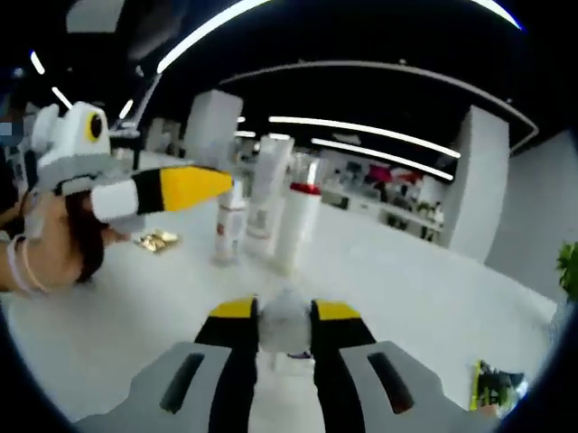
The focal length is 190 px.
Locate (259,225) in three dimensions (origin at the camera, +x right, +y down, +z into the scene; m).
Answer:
(-0.042, 0.016, 0.291)

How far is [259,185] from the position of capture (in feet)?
0.942

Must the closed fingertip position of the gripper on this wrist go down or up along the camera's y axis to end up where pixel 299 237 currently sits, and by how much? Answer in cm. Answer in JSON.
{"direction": "up", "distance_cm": 2.6}

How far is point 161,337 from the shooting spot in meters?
0.111

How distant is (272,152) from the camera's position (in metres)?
0.277

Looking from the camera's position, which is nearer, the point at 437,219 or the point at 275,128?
the point at 437,219

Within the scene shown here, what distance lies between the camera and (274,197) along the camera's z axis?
28.1 centimetres

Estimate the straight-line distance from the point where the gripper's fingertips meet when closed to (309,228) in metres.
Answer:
0.135

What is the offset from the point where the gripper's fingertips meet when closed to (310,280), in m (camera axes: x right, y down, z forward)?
(0.023, 0.040, 0.142)

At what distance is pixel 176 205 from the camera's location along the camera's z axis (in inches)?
4.17

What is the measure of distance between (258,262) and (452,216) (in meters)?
2.611

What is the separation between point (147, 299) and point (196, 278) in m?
0.072

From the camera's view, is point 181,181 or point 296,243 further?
point 296,243

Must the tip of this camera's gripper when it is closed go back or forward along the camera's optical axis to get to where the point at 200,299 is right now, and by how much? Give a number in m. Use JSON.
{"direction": "forward", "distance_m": 0.049}

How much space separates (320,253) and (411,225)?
11.719 feet

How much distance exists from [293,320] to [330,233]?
45.6 centimetres

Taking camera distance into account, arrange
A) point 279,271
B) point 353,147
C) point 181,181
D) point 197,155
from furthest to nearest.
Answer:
point 353,147 > point 197,155 > point 279,271 > point 181,181

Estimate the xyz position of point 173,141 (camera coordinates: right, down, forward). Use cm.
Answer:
(-253.9, -167.3, 353.3)

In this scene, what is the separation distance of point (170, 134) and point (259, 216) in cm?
451.3

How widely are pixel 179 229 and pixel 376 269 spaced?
39.6cm

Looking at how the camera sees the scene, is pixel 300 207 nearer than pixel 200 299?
No

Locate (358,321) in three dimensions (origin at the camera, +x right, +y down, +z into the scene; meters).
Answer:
(0.034, 0.051, 0.077)

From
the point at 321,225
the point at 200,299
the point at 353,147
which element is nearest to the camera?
the point at 200,299

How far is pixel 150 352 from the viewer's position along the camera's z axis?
9.2cm

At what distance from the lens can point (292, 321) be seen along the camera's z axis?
88mm

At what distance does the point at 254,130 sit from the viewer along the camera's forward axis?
4664mm

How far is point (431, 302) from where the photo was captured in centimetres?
24.3
